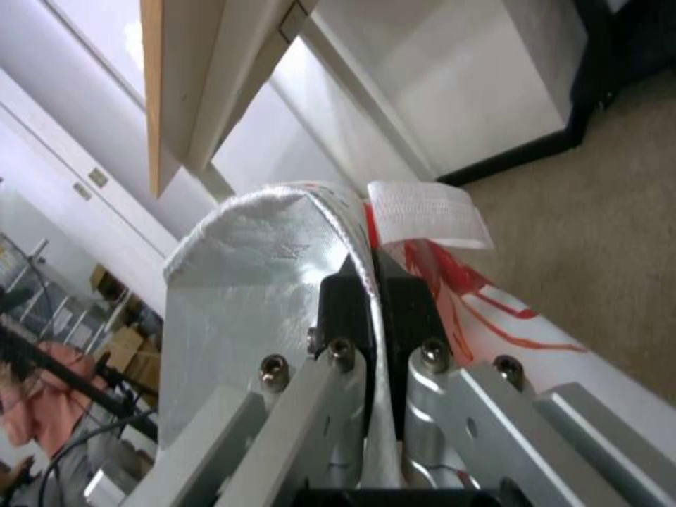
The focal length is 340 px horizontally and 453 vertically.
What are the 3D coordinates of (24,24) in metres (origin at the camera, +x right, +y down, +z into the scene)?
(-0.947, -0.521, 1.018)

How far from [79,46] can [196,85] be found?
92.2 centimetres

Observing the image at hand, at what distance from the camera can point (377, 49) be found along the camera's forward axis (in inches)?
40.14

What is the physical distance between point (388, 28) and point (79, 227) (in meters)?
1.075

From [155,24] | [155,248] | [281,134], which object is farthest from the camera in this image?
[281,134]

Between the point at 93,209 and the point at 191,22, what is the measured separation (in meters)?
0.864

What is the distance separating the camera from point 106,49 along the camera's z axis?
3.646 ft

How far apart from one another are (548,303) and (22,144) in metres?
1.338

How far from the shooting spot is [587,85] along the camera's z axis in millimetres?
839

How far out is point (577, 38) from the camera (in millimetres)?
896

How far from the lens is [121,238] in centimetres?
100.2

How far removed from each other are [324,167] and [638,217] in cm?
108.0

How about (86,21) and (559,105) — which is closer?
(559,105)

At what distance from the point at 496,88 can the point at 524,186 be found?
0.216 metres

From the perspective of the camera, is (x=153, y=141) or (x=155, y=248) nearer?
(x=153, y=141)

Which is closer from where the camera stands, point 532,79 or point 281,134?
point 532,79

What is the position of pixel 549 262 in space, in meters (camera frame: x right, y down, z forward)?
(0.467, 0.013, 0.755)

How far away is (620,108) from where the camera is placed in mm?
814

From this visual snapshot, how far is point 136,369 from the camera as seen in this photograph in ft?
9.737

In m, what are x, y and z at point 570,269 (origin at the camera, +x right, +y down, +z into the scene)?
(0.480, 0.023, 0.707)

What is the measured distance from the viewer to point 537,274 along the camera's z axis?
2.502ft

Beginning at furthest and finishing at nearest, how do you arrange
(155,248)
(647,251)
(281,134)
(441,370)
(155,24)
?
(281,134) → (155,248) → (647,251) → (155,24) → (441,370)

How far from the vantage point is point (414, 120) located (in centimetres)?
112.1
